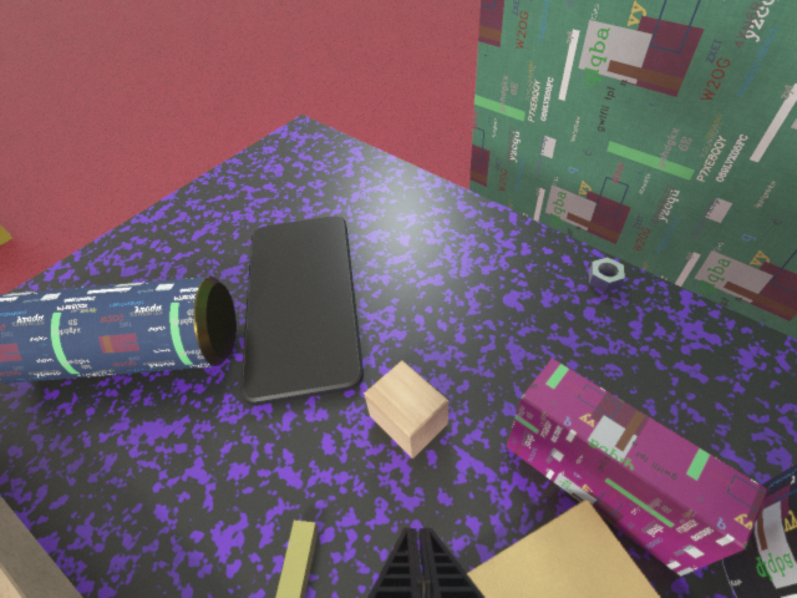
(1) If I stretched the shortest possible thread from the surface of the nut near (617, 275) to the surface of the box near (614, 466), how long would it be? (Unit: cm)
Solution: 10.1
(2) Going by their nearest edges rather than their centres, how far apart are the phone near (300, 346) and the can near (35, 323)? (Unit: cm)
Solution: 0.5
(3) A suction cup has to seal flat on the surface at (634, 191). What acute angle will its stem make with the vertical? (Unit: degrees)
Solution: 90
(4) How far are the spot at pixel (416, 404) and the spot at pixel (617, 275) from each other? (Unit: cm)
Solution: 16.2
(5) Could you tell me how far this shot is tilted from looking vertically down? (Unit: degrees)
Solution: 39
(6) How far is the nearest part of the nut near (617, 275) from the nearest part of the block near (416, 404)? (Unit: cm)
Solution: 13.7
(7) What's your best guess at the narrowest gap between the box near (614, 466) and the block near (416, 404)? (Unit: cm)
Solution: 3.3
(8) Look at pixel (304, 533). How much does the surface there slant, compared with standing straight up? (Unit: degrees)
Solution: 89
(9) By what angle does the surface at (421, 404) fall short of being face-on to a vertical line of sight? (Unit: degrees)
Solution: 0
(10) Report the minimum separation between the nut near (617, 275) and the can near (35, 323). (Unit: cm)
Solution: 23.1
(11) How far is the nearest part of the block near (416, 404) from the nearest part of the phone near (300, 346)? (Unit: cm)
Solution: 1.9
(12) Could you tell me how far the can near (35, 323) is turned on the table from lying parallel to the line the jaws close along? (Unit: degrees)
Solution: 3
